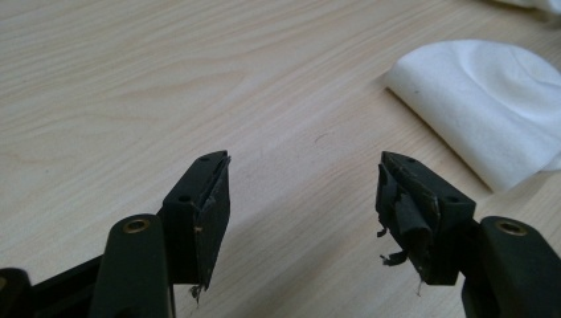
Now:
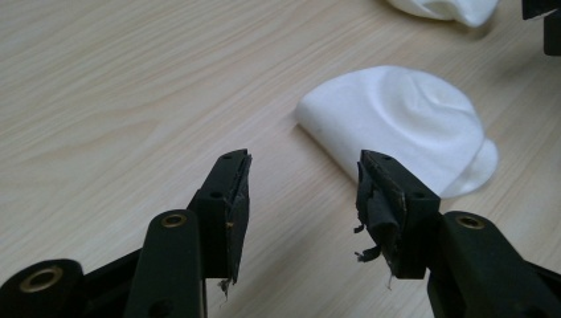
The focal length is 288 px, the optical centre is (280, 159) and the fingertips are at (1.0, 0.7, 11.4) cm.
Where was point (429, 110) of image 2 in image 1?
[530, 81]
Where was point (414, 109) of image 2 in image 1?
[515, 78]
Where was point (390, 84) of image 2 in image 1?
[486, 54]
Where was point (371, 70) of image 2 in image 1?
[461, 42]
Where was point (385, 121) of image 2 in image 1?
[483, 88]
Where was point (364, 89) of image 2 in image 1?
[457, 58]
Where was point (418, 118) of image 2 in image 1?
[518, 88]
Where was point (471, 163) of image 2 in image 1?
out of view
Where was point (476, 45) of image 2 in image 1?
[559, 32]
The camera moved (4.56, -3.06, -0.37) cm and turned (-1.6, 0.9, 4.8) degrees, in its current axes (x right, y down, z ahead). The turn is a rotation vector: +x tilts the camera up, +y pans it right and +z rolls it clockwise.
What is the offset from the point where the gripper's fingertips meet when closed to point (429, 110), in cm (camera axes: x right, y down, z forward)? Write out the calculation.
Match in image 1: (530, 81)
Lens distortion: small
Corrected for the turn = (530, 81) rotated by (1.6, -0.9, -4.8) degrees = (517, 53)
Shift in x = 517 - 429 = 88 px
Pixels from centre = 517 - 280 = 237 px
Depth = (focal length * move right - pixels from centre * move ahead) / shift = (288 * 4.56 - 237 * (-0.37)) / 88 = (1313.28 - (-87.69)) / 88 = 1400.97 / 88 = 15.9 cm
Right of the camera = (x - centre x) * depth / focal length = (429 - 280) * 15.9 / 288 = 8.2 cm
Down from the camera = (y - centre y) * depth / focal length = (110 - 159) * 15.9 / 288 = -2.7 cm
Offset = (right, down, depth) - fingertips = (8.2, -2.7, 15.9) - (1.0, 0.7, 11.4) = (7.2, -3.4, 4.5) cm
Would closing now pinch that exact spot? no
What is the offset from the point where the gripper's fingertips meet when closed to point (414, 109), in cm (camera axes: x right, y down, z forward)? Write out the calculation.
Match in image 1: (515, 78)
Lens distortion: small
Corrected for the turn = (515, 78) rotated by (1.6, -0.9, -4.8) degrees = (502, 51)
Shift in x = 502 - 414 = 88 px
Pixels from centre = 502 - 280 = 222 px
Depth = (focal length * move right - pixels from centre * move ahead) / shift = (288 * 4.56 - 222 * (-0.37)) / 88 = (1313.28 - (-82.14)) / 88 = 1395.42 / 88 = 15.9 cm
Right of the camera = (x - centre x) * depth / focal length = (414 - 280) * 15.9 / 288 = 7.4 cm
Down from the camera = (y - centre y) * depth / focal length = (109 - 159) * 15.9 / 288 = -2.8 cm
Offset = (right, down, depth) - fingertips = (7.4, -2.8, 15.9) - (1.0, 0.7, 11.4) = (6.4, -3.5, 4.5) cm
Would closing now pinch that exact spot? no
